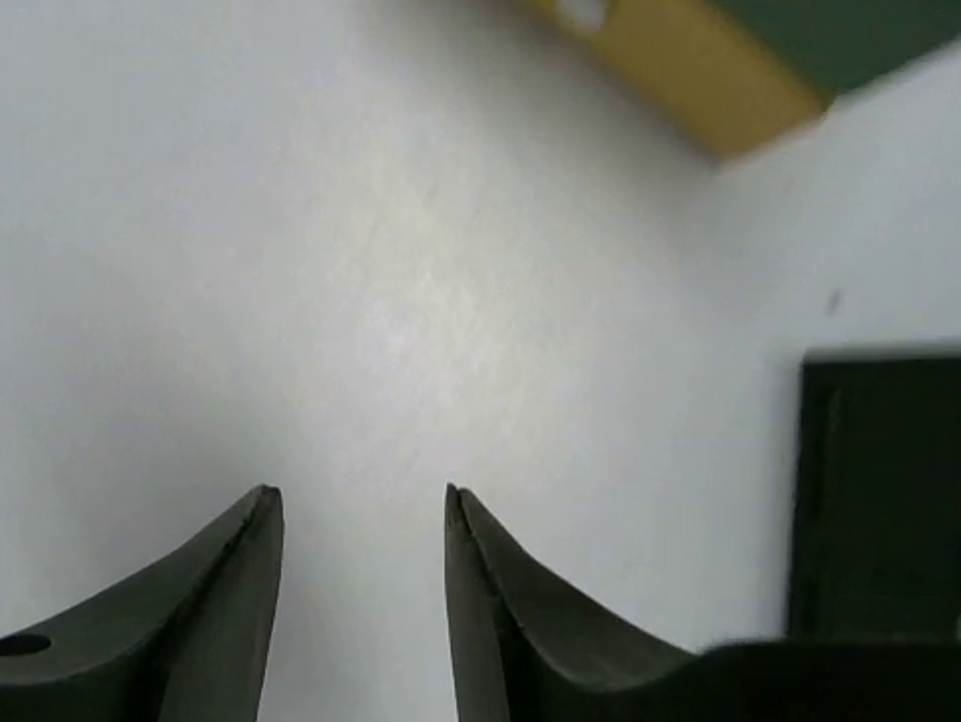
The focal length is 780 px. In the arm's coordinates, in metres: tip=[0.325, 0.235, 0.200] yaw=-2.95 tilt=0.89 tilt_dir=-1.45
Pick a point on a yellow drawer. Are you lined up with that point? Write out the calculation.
Yellow drawer: at (654, 28)
Spot straight below the gripper: (340, 454)
Gap right in the picture: about 0.110 m
Gap up in the picture: about 0.156 m
Picture right, in the arm's axes = (cos(yaw), sin(yaw)) = (cos(-2.95), sin(-2.95)) = (-0.982, -0.190)
Picture up, in the arm's axes = (-sin(yaw), cos(yaw)) = (0.190, -0.982)
Move = gap right * picture right + gap up * picture up = 0.110 * (-0.982, -0.190) + 0.156 * (0.190, -0.982) = (-0.078, -0.174) m
New position = tip + move = (0.325, 0.235) + (-0.078, -0.174) = (0.247, 0.061) m
Length of the move = sqrt((-0.078)^2 + (-0.174)^2) = 0.191 m
Lined up (within 0.02 m)? 0.191 >= 0.02, so no
